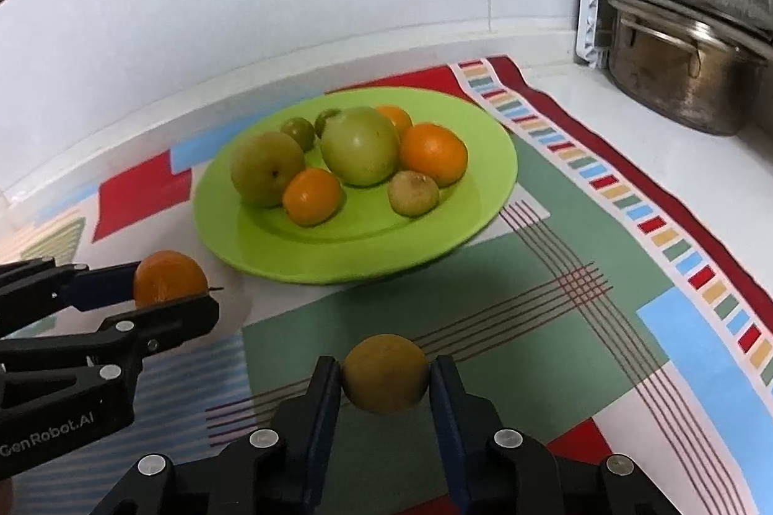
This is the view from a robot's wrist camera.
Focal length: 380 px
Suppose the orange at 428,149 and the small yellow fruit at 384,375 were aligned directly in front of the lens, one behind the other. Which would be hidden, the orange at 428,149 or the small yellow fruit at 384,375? The orange
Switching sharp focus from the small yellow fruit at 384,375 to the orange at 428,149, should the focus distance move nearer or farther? Farther
